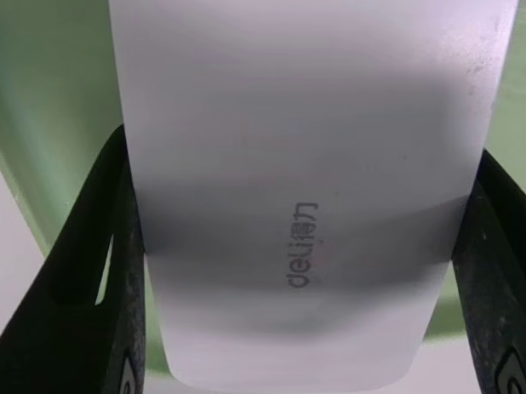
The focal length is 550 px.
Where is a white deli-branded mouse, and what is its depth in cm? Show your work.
Pixel: (312, 128)
Edge pixels: (123, 118), (490, 118)
Size in the image = 490 - 123 = 367 px
Real size ≈ 6.8 cm
Distance = focal length * real size / size in the image = 550 * 6.8 / 367 = 10.2 cm
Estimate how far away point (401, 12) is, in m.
0.091
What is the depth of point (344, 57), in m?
0.095
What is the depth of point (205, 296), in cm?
12.9
